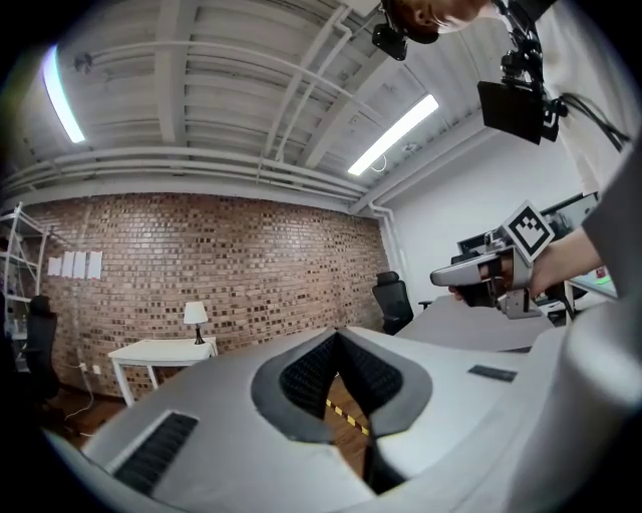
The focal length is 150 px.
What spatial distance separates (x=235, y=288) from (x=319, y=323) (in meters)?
1.068

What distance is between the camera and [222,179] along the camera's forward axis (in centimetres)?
157.1

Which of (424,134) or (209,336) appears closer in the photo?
(209,336)

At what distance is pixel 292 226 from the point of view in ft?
6.421

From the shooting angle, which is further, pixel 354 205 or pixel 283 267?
pixel 354 205

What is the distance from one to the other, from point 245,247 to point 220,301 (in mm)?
623

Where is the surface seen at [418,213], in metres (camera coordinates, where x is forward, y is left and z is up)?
(2.238, -1.550, 0.672)

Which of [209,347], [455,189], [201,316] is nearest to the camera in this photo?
[209,347]

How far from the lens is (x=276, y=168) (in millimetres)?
1763

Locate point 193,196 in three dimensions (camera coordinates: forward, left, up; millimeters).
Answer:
(1353, 1520, 663)

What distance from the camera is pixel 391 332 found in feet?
4.946

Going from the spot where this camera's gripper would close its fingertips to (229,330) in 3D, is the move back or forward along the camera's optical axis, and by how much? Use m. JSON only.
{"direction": "forward", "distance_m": 1.148}

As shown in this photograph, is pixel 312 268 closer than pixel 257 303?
No

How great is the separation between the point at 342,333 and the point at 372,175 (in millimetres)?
2915

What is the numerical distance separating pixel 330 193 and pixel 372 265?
1.397m

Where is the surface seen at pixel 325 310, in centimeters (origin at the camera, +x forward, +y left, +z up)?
(188.5, -0.3, -72.4)

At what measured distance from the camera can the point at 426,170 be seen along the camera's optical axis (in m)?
1.703

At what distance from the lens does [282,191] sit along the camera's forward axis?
200.9 cm

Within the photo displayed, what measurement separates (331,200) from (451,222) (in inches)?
75.65

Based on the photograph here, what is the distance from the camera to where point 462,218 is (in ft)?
5.533

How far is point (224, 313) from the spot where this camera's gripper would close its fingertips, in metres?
1.634

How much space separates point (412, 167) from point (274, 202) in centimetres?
196.1

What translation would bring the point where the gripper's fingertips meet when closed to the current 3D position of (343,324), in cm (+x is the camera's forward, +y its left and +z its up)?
(185.2, -24.3, -91.0)

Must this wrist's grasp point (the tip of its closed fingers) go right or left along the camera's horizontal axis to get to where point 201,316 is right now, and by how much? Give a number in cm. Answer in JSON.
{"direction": "left", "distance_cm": 101.2}

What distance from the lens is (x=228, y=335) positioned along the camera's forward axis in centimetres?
123.8

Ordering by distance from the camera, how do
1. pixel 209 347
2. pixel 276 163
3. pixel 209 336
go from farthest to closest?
pixel 276 163, pixel 209 336, pixel 209 347

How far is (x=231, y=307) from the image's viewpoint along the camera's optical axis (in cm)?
133.5
